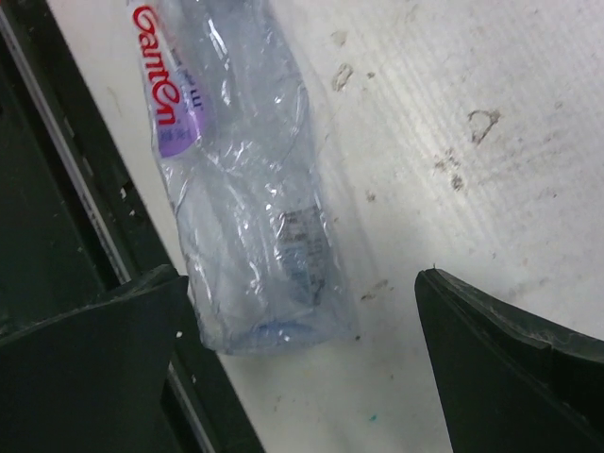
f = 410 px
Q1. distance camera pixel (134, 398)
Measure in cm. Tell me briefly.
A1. About 11 centimetres from the camera.

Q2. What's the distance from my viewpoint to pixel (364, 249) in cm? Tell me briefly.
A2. Somewhere near 17 centimetres.

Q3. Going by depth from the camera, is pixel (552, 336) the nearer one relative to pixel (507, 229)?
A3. Yes.

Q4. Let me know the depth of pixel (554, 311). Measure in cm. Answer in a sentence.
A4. It's 15 centimetres away.

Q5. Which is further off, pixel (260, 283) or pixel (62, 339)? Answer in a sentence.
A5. That's pixel (260, 283).

